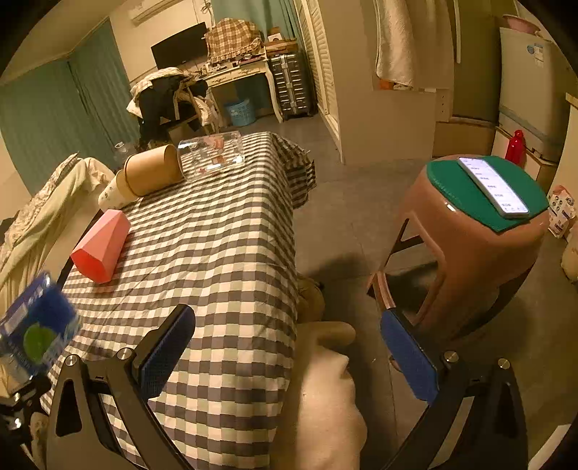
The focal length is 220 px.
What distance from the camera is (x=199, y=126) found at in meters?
1.991

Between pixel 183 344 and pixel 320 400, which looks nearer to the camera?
pixel 183 344

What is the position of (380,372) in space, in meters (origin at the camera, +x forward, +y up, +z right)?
(0.505, -0.360, 0.254)

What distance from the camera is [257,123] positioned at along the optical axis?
86.08 inches

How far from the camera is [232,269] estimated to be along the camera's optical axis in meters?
0.185

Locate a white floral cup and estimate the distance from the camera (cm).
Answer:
(111, 195), 31.3 cm

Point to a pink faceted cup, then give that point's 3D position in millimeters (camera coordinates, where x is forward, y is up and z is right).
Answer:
[101,249], at (201, -8, -230)

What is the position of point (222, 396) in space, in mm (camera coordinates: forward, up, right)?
(114, -99, -43)

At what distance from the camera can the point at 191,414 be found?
107 mm

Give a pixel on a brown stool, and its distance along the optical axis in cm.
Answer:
[469, 253], 23.6 cm

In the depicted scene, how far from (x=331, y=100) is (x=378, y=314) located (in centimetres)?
137.2

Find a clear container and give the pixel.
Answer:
(213,152)

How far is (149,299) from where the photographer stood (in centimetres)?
18.6

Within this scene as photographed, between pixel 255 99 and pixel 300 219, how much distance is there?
1950 mm

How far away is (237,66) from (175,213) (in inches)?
85.92

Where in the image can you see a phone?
(495, 188)

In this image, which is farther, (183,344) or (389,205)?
(389,205)

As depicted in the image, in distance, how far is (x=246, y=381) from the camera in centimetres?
12.2

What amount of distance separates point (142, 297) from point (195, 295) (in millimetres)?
74

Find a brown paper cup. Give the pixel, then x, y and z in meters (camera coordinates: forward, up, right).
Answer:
(151,173), at (0.312, 0.117, -0.231)

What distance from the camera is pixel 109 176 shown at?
120.0 centimetres

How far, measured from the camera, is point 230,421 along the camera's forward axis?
10.2cm

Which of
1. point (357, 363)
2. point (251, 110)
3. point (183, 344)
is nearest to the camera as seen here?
point (183, 344)
